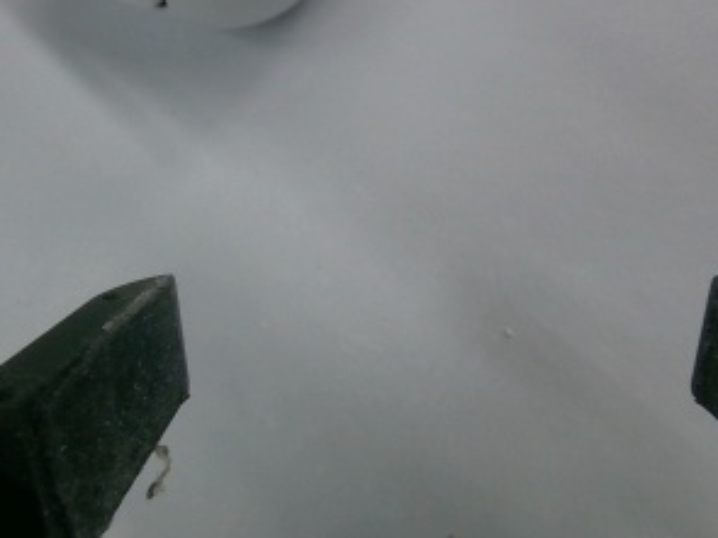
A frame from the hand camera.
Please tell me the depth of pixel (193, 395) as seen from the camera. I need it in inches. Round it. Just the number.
7
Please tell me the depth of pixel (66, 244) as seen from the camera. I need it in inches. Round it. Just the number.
7
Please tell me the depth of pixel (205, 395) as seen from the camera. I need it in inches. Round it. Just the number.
7
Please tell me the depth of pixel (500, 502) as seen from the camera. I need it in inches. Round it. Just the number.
6
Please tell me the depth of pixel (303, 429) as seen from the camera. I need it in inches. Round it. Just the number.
6
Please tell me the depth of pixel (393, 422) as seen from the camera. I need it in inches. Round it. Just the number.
6
